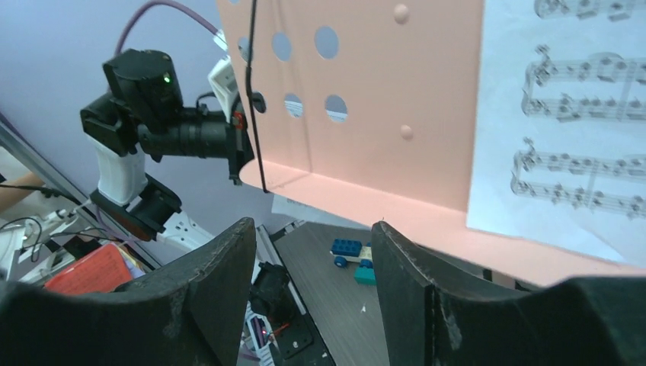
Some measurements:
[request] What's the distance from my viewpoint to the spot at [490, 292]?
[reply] 6.8 cm
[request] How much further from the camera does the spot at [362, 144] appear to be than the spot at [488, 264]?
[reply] 6.0 cm
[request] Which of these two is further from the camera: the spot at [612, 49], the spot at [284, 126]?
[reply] the spot at [284, 126]
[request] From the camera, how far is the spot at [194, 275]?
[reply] 8.3 cm
